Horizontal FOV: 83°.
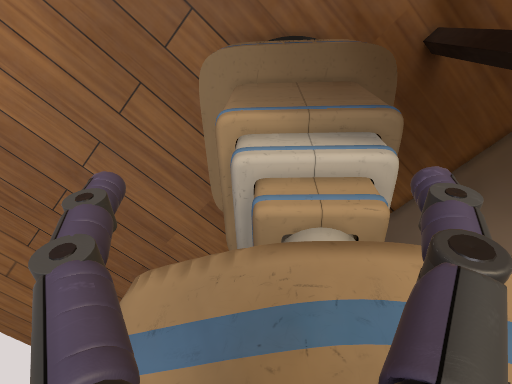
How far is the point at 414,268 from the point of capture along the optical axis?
0.783ft

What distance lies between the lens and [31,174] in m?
1.134

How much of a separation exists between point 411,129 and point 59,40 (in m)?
1.156

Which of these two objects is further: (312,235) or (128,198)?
(128,198)

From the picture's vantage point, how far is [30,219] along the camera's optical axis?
1.248 metres

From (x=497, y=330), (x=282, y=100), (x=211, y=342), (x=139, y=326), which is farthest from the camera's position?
(x=282, y=100)

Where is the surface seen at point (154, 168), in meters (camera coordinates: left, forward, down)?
(0.383, 1.097, -0.089)

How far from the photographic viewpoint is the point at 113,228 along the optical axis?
0.121 m

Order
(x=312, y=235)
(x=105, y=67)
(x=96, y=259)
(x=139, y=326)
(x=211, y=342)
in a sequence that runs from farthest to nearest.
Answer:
(x=105, y=67), (x=312, y=235), (x=139, y=326), (x=211, y=342), (x=96, y=259)

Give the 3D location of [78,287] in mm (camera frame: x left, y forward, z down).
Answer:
(45, 73, 24)

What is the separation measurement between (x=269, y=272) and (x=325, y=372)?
0.087m

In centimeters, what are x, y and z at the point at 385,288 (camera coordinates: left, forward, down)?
(-9.7, 21.7, 7.2)

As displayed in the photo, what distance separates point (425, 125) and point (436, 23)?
0.984ft

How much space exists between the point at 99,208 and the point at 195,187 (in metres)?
1.037

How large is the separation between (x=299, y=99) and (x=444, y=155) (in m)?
0.735

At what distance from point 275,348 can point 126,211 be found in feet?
3.788

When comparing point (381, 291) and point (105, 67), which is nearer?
point (381, 291)

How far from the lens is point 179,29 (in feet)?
2.821

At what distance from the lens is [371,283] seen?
0.221 meters

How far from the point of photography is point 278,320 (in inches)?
8.04

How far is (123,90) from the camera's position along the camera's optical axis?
0.956m

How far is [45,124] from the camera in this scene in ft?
3.371

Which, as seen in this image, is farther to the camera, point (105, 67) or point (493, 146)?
point (493, 146)
